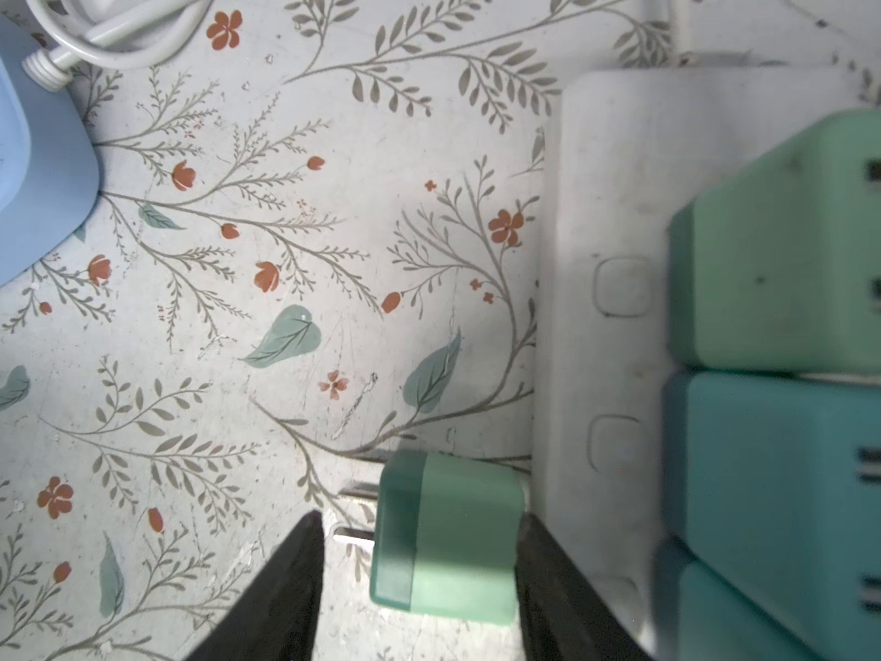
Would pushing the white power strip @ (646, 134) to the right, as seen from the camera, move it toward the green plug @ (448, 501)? no
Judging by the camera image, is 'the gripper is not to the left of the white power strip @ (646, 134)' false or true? false
